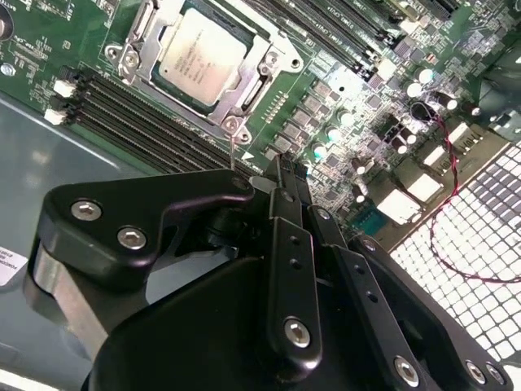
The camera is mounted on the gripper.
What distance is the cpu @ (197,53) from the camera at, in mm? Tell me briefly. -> From the lens, the cpu @ (197,53) is about 183 mm away.
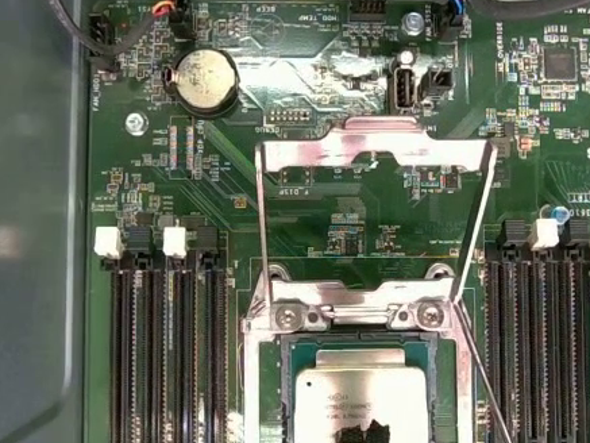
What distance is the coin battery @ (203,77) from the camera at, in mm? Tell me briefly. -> From the lens, the coin battery @ (203,77) is about 176 mm away.
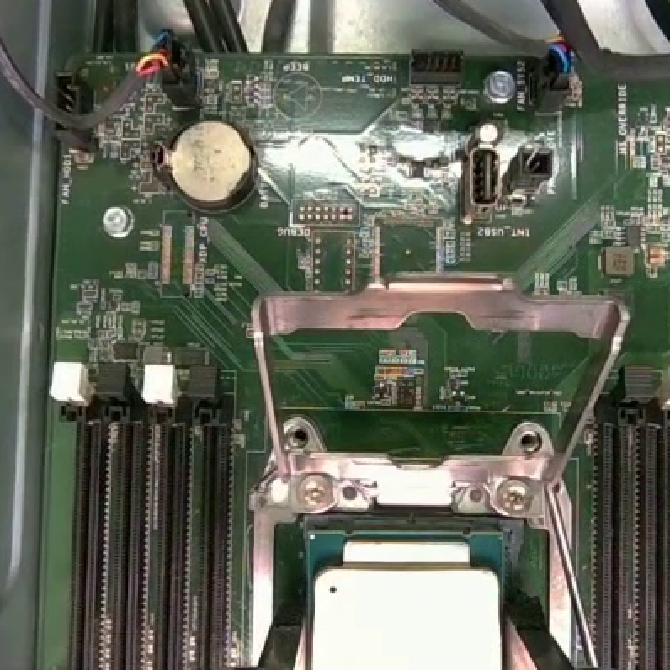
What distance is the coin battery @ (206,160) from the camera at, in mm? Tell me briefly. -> From the lens, the coin battery @ (206,160) is about 161 mm away.
